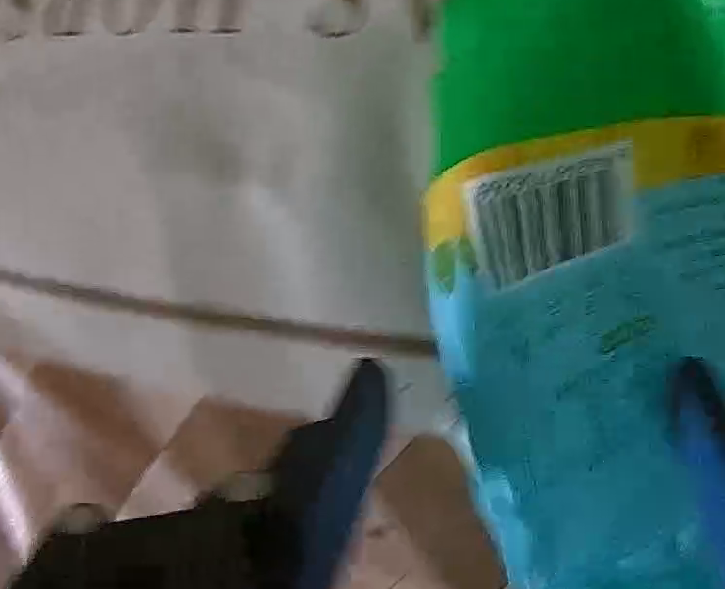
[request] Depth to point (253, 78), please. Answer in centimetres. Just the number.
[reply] 13.0
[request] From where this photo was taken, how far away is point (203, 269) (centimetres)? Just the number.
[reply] 13.8
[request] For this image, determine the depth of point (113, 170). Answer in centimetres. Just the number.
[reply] 14.0
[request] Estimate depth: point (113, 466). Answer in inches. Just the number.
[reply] 5.9
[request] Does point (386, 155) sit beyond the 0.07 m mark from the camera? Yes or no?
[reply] Yes
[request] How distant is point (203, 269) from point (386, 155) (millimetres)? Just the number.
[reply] 50
